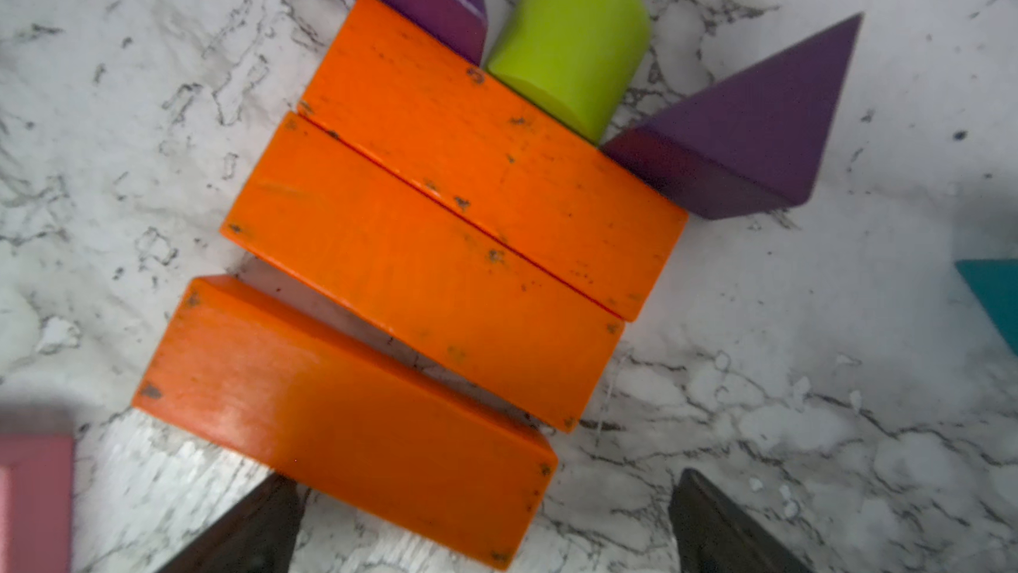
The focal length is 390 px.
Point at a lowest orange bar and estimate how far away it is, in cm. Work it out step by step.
Location: (255, 378)
Edge pixels: (164, 333), (534, 512)
Size in the image = sqrt((534 - 164)^2 + (512 - 333)^2) = 411 px
Physical size ≈ 8.7 cm
Distance = focal length * physical size / size in the image = 390 * 8.7 / 411 = 8.3 cm
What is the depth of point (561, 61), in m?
0.088
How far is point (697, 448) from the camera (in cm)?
11.2
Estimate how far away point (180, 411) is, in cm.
8.0
